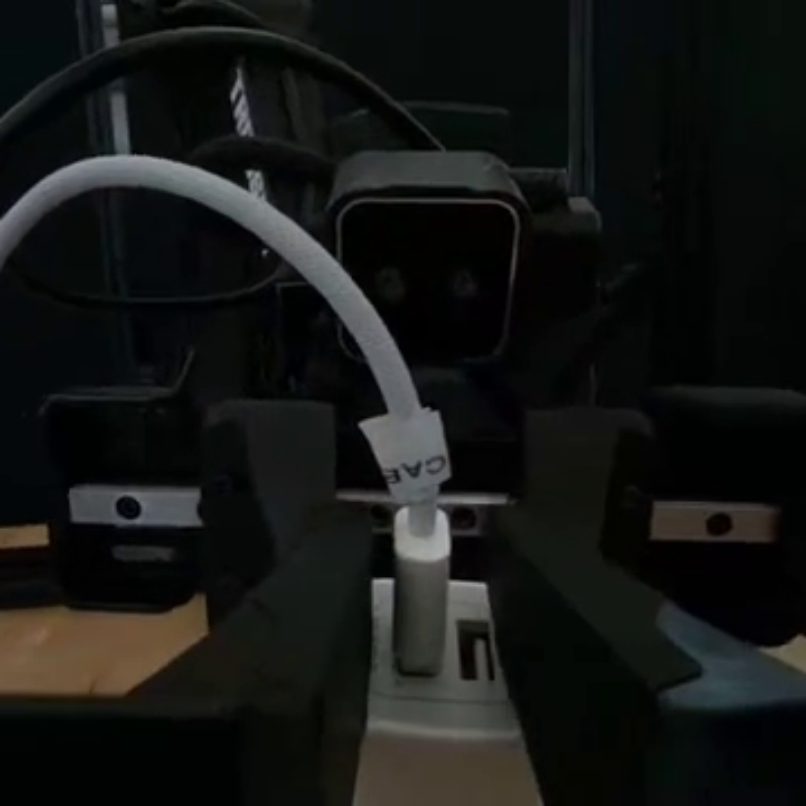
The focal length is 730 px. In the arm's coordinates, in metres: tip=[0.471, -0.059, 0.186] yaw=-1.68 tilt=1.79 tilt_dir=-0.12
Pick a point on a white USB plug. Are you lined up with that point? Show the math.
White USB plug: at (417, 587)
Spot straight below the gripper: (424, 537)
Offset right in the image ≈ -0.002 m
Offset up in the image ≈ -0.009 m
Image right, in the arm's axes = (cos(yaw), sin(yaw)) = (cos(-1.68), sin(-1.68)) = (-0.109, -0.994)
Image up, in the arm's axes = (-sin(yaw), cos(yaw)) = (0.994, -0.109)
Move = offset right × image right + offset up × image up = -0.002 × (-0.109, -0.994) + (-0.009) × (0.994, -0.109) = (-0.009, 0.003) m
Goal = tip + move = (0.471, -0.059) + (-0.009, 0.003) = (0.462, -0.056) m
Distance to move = √((-0.009)² + 0.003²) = 0.009 m
Lined up (within 0.02 m)? 0.009 < 0.02, so yes
